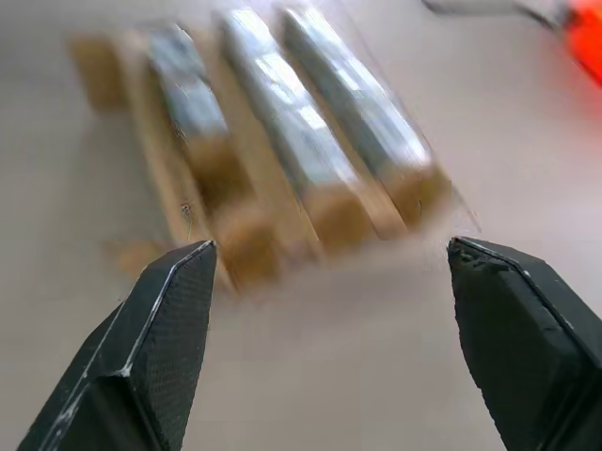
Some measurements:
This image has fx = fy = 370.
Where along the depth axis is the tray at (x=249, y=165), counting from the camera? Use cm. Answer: Approximately 19.3 cm
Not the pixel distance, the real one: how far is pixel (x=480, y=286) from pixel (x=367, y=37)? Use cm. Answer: Approximately 30.3 cm
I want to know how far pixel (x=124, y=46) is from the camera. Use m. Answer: Approximately 0.221 m
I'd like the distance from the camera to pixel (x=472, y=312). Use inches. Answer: Approximately 3.4 in
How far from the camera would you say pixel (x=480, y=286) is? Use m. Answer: Approximately 0.082 m
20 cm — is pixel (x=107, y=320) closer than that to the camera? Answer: Yes
